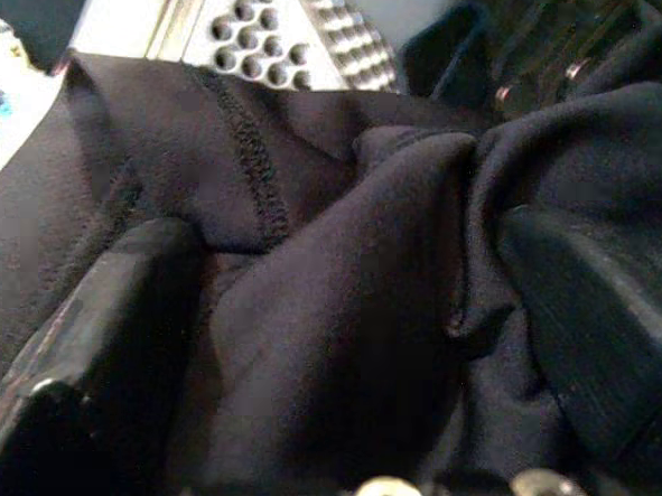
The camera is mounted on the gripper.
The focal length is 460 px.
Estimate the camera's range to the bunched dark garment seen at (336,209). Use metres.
Roughly 0.084 m from the viewpoint.
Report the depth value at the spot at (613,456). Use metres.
Approximately 0.064 m.
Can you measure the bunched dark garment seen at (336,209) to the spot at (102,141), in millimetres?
It's about 55 mm.
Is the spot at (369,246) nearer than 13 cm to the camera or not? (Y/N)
Y.
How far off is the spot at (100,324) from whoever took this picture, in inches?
Looks like 2.4 in.
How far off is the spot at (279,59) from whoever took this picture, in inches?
Depth: 5.3 in.
